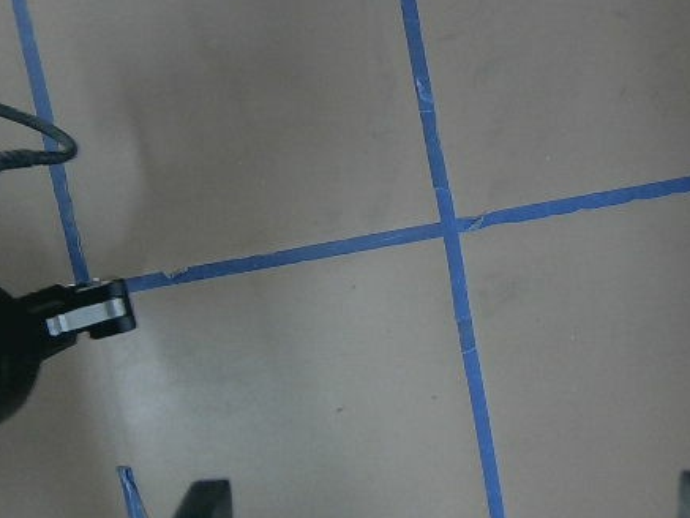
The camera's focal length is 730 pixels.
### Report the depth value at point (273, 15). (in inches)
It's about 18.3 inches away.

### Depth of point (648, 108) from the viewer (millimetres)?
458 millimetres.

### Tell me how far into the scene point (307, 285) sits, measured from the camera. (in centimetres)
Roughly 49.4 centimetres.

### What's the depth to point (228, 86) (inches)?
It's about 18.7 inches away.

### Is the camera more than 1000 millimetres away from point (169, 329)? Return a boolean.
false

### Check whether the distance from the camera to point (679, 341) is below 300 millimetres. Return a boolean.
false

